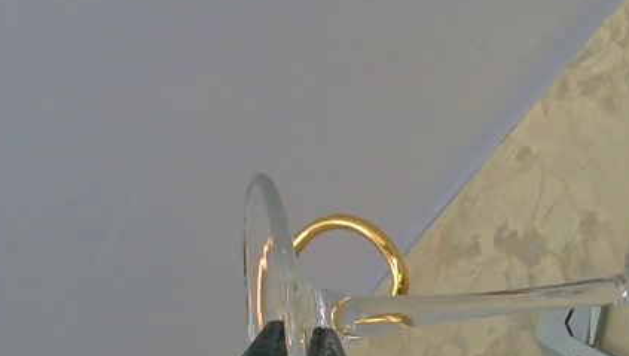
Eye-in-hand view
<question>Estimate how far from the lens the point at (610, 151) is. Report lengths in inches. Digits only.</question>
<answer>17.0</answer>
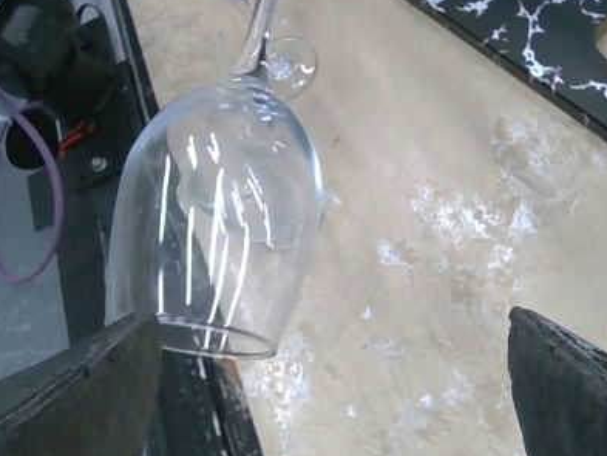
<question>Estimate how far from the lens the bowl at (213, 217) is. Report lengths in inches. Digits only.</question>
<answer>9.4</answer>
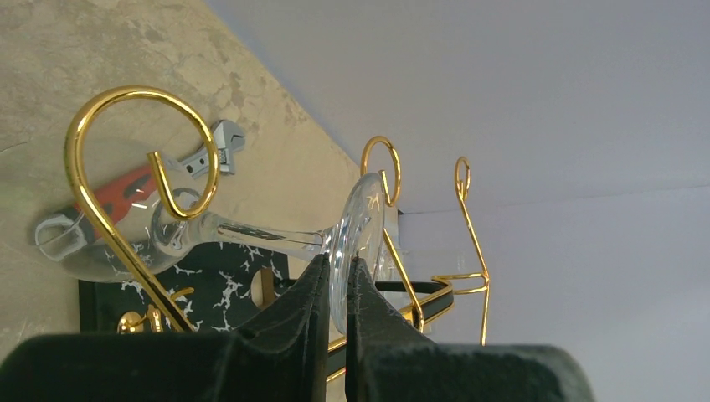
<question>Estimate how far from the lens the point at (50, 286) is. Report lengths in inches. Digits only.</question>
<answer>10.4</answer>
